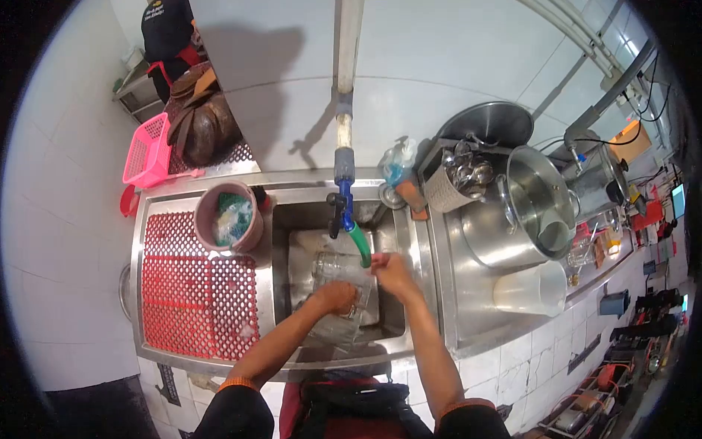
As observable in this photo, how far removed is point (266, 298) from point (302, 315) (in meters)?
0.180

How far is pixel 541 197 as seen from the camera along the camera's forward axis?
1.893 ft

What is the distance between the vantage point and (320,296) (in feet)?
1.603

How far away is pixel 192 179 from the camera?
62.9cm

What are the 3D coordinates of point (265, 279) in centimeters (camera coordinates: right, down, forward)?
(-22.8, 15.8, 56.5)

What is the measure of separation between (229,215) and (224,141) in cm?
27.5

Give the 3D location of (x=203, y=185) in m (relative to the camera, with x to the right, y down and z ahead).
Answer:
(-0.474, -0.113, 0.622)

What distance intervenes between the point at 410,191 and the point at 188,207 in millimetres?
700

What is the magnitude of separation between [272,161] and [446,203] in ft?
1.617

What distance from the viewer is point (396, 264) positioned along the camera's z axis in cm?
44.6

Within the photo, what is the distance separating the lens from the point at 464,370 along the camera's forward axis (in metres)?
1.238

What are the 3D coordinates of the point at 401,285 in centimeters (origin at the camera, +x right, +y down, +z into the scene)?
(9.5, 12.4, 41.4)

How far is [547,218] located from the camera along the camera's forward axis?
0.492 metres

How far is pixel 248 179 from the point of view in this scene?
0.646 metres

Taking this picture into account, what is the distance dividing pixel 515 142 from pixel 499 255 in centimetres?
35.1

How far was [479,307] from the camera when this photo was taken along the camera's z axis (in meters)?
0.584

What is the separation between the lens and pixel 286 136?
519 mm
